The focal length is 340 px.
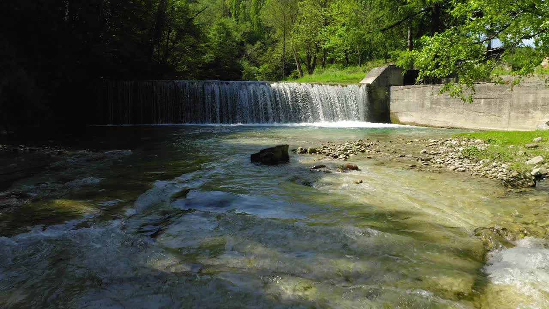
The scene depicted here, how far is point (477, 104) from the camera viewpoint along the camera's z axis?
1409 centimetres

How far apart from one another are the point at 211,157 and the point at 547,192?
22.1 feet

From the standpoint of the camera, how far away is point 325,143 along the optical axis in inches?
434

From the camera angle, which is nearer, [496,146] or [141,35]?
[496,146]

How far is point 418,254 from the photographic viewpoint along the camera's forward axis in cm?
311

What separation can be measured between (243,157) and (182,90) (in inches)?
483

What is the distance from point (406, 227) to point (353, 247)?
883 millimetres

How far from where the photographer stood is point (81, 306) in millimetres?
2291

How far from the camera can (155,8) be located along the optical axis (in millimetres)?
24750

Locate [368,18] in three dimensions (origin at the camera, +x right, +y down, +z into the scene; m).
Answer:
(7.02, -10.13, 25.02)

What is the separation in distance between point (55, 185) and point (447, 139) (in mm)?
10763

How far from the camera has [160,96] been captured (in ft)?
62.8

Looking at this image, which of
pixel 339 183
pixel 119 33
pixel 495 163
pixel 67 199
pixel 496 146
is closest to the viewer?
pixel 67 199

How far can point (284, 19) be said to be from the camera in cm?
4016

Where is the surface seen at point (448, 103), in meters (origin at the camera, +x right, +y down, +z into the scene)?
(7.94, -2.33, 15.27)

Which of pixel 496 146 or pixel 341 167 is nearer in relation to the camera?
pixel 341 167

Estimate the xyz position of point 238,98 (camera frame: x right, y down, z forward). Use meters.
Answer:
(-2.14, -3.33, 19.80)

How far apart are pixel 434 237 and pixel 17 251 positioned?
405cm

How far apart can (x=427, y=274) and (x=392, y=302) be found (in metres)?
0.57

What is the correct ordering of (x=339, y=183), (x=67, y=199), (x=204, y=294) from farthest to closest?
(x=339, y=183)
(x=67, y=199)
(x=204, y=294)

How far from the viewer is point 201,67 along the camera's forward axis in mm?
35812

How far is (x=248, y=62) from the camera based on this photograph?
48188mm

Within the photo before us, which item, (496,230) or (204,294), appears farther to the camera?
(496,230)
